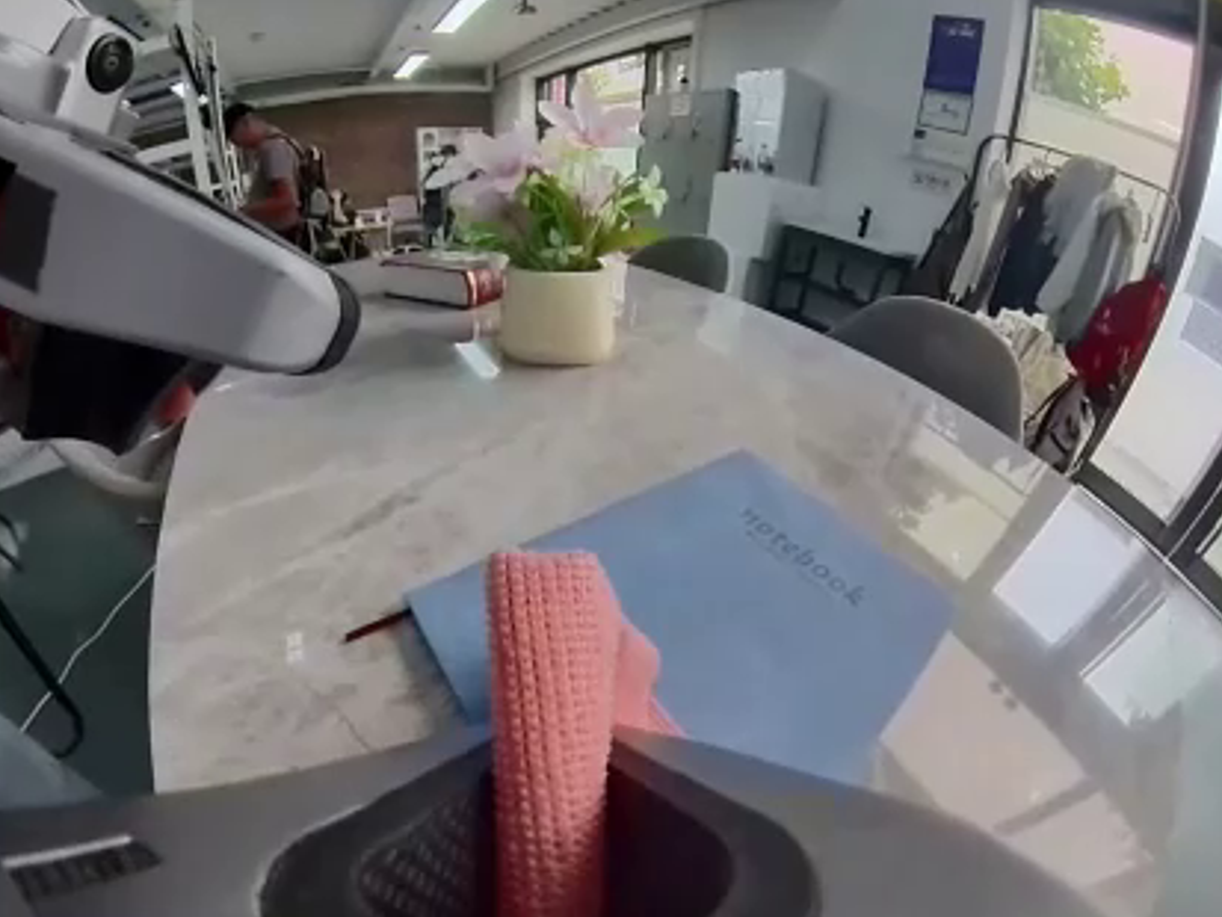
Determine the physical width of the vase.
~96 mm
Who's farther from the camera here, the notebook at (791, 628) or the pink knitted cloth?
The notebook
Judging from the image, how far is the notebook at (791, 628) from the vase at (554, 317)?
~292 mm
